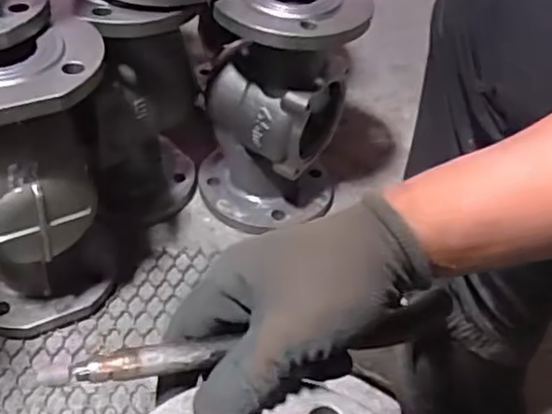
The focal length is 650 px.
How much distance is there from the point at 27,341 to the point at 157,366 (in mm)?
400

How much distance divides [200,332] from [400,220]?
123 mm

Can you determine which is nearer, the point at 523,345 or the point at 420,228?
the point at 420,228

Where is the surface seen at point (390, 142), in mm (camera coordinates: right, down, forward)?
(180, -103, 1031)

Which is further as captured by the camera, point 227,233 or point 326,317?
point 227,233

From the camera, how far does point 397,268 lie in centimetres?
33.0

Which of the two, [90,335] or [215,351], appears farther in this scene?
[90,335]

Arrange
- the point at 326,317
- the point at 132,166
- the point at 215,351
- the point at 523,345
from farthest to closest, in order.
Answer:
the point at 132,166 → the point at 523,345 → the point at 215,351 → the point at 326,317

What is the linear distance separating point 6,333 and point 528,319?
50.7cm

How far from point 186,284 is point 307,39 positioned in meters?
0.321

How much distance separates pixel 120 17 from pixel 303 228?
0.366 metres

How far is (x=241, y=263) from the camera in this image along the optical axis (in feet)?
1.158

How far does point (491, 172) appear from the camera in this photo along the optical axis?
32.8 cm

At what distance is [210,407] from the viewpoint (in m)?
0.334

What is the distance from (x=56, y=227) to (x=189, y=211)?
0.903 ft

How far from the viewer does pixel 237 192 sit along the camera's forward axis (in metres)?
0.863

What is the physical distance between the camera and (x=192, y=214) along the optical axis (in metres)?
0.851

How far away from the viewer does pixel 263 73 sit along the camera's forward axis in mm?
760

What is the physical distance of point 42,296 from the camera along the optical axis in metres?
0.692

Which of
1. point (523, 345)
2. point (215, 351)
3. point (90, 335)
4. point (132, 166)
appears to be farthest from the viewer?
point (132, 166)

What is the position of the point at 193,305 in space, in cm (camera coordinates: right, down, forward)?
(-4.5, 5.3, 35.2)

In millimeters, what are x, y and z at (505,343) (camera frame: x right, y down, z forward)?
(194, 114, 571)

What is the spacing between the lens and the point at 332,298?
32.2 centimetres
